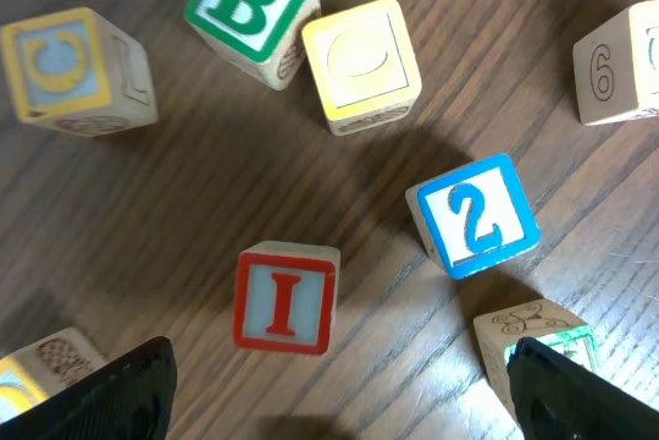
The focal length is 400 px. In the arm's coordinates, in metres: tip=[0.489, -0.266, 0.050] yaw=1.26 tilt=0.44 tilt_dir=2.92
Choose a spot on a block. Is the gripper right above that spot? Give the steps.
Block: pixel (76, 62)
Where the gripper would land: (339, 328)
Offset right in the picture ~ -0.080 m
Offset up in the picture ~ 0.080 m
Picture right, in the arm's axes = (cos(yaw), sin(yaw)) = (cos(1.26), sin(1.26)) = (0.306, 0.952)
Picture up, in the arm's axes = (-sin(yaw), cos(yaw)) = (-0.952, 0.306)
Move = offset right * picture right + offset up * picture up = -0.080 * (0.306, 0.952) + 0.080 * (-0.952, 0.306) = (-0.101, -0.052) m
Target = tip + move = (0.489, -0.266) + (-0.101, -0.052) = (0.388, -0.318) m
Length of the move = sqrt((-0.101)**2 + (-0.052)**2) = 0.114 m
Lined up (within 0.02 m)? 0.114 >= 0.02, so no
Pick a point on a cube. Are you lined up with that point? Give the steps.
Cube: pixel (288, 270)
Where the gripper would land: (339, 328)
Offset right in the picture ~ -0.015 m
Offset up in the picture ~ 0.018 m
Picture right, in the arm's axes = (cos(yaw), sin(yaw)) = (cos(1.26), sin(1.26)) = (0.306, 0.952)
Picture up, in the arm's axes = (-sin(yaw), cos(yaw)) = (-0.952, 0.306)
Move = offset right * picture right + offset up * picture up = -0.015 * (0.306, 0.952) + 0.018 * (-0.952, 0.306) = (-0.022, -0.009) m
Target = tip + move = (0.489, -0.266) + (-0.022, -0.009) = (0.467, -0.275) m
Length of the move = sqrt((-0.022)**2 + (-0.009)**2) = 0.024 m
Lined up (within 0.02 m)? 0.024 >= 0.02, so no
